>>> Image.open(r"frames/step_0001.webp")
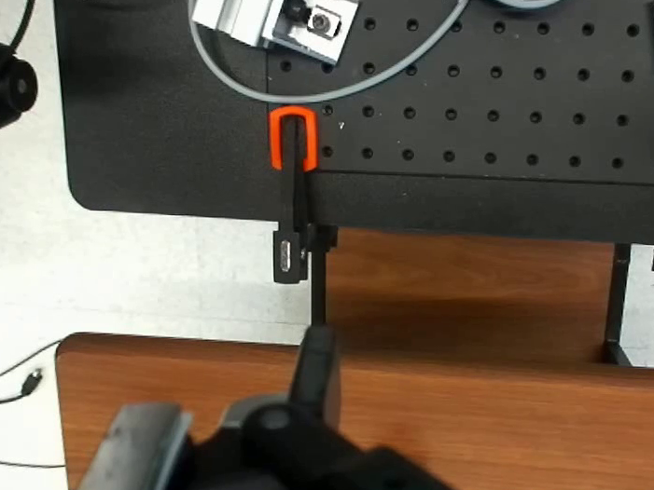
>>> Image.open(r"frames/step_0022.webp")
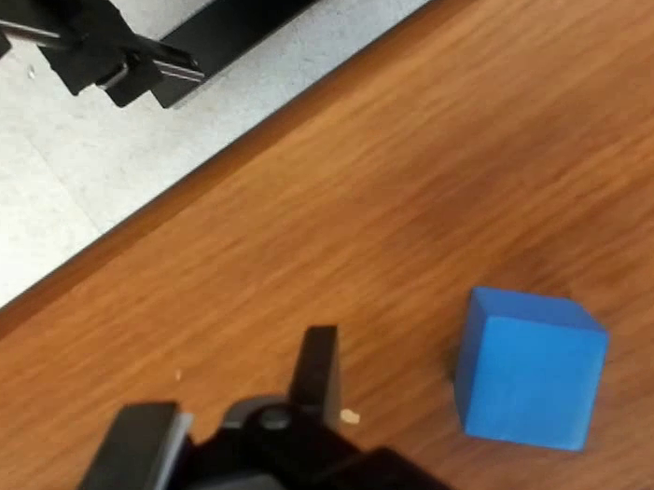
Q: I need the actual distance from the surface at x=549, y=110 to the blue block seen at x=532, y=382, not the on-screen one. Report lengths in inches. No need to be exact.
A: 3 inches.
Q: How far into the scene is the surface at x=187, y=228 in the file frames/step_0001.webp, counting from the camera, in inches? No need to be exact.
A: 51 inches.
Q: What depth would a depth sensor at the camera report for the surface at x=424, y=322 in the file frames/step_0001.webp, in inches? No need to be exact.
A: 45 inches.
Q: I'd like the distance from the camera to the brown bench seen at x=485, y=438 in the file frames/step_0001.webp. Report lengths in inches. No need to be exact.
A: 17 inches.
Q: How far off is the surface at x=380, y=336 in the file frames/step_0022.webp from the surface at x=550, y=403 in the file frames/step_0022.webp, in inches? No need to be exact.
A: 2 inches.
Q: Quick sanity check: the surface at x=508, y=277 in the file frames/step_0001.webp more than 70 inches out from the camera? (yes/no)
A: No.
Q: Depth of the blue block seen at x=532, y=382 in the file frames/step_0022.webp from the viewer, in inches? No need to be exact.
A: 6 inches.
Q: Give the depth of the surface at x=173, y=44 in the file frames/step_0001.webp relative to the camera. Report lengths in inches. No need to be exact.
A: 18 inches.
